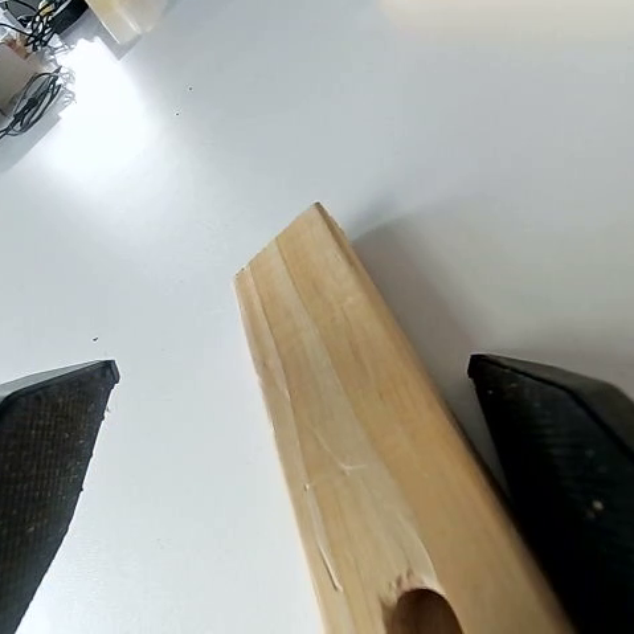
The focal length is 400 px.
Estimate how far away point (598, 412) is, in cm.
6.0
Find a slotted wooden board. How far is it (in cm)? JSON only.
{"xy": [413, 542], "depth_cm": 7.3}
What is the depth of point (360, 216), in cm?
13.6
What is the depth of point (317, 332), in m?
0.11
